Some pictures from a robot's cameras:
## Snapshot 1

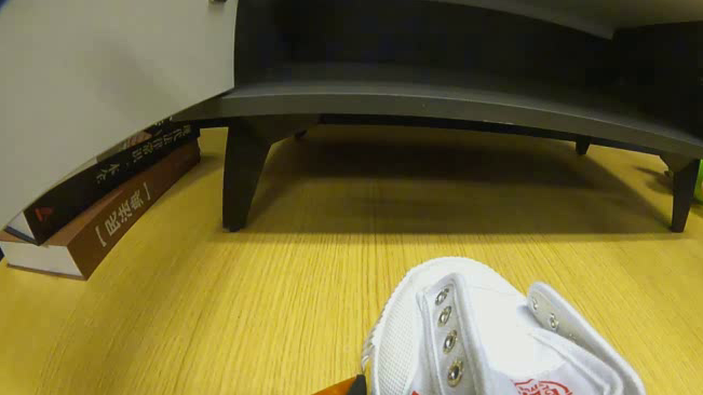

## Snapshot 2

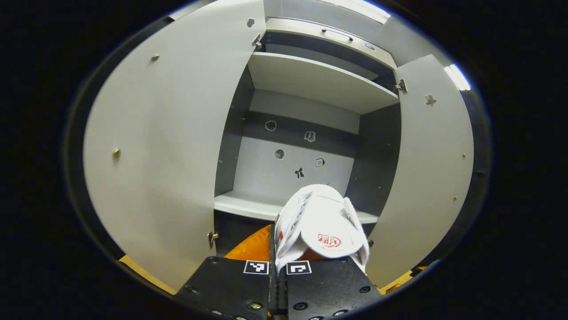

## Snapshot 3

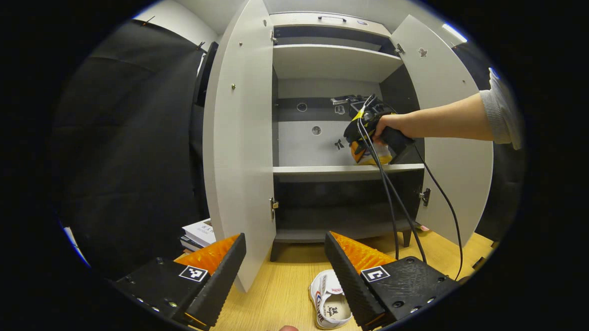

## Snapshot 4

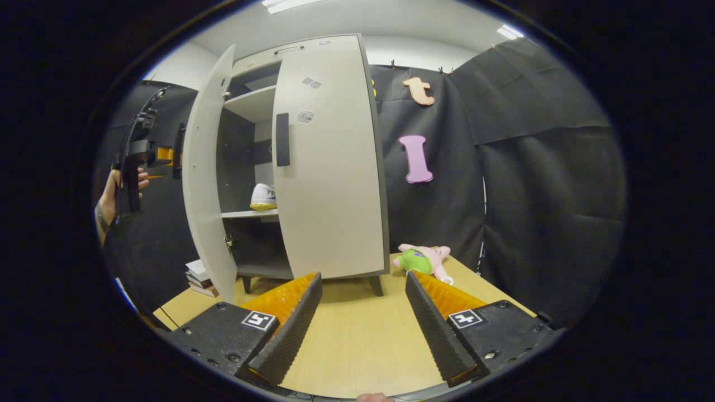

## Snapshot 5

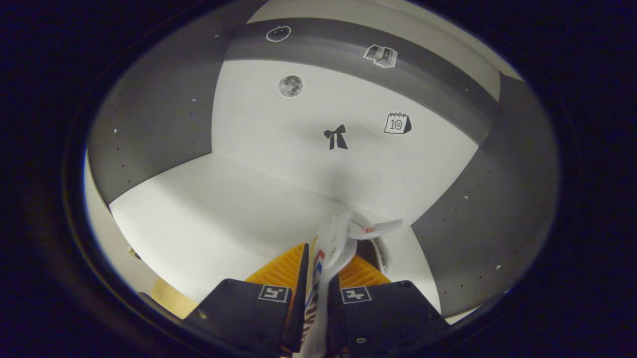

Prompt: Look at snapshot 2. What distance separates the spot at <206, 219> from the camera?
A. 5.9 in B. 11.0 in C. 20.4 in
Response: B

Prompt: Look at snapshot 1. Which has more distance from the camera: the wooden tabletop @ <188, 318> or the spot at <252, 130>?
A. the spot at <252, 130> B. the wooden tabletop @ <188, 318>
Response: A

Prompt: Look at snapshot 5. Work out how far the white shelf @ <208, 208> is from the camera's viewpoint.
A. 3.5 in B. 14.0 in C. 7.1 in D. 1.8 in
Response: C

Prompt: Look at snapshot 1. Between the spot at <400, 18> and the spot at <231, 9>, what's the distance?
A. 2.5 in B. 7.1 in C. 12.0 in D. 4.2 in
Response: C

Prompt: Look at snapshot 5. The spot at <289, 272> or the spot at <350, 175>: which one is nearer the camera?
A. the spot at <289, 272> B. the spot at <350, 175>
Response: A

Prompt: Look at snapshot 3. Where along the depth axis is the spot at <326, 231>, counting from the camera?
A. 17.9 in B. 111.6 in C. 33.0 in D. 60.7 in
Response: A

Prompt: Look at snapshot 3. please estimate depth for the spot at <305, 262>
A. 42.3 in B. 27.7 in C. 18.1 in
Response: C

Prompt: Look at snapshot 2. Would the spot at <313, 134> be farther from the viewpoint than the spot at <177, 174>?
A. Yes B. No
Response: A

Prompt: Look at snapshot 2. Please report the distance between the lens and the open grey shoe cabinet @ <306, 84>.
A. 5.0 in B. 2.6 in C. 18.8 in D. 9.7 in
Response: C

